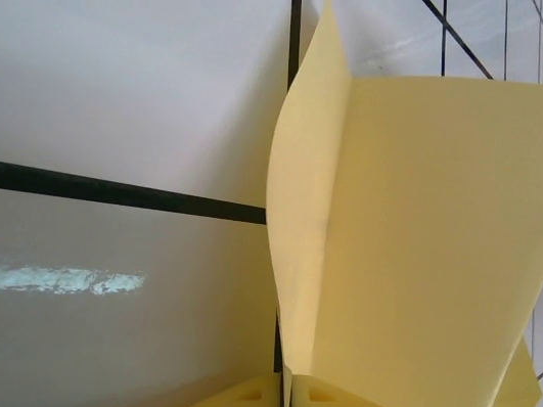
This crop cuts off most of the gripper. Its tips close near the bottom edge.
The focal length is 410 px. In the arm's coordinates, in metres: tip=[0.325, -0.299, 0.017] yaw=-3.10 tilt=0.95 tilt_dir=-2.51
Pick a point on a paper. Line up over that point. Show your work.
Paper: pixel (421, 193)
Going straight down, the gripper lands at: (261, 387)
Offset right in the picture ≈ 0.032 m
Offset up in the picture ≈ 0.049 m
Picture right, in the arm's axes = (cos(yaw), sin(yaw)) = (cos(-3.10), sin(-3.10)) = (-0.999, -0.042)
Picture up, in the arm's axes = (-sin(yaw), cos(yaw)) = (0.042, -0.999)
Move = offset right * picture right + offset up * picture up = 0.032 * (-0.999, -0.042) + 0.049 * (0.042, -0.999) = (-0.030, -0.050) m
Target = tip + move = (0.325, -0.299) + (-0.030, -0.050) = (0.295, -0.349) m
Distance to move = sqrt((-0.030)^2 + (-0.050)^2) = 0.058 m
Already lined up (within 0.02 m)? 0.058 >= 0.02, so no
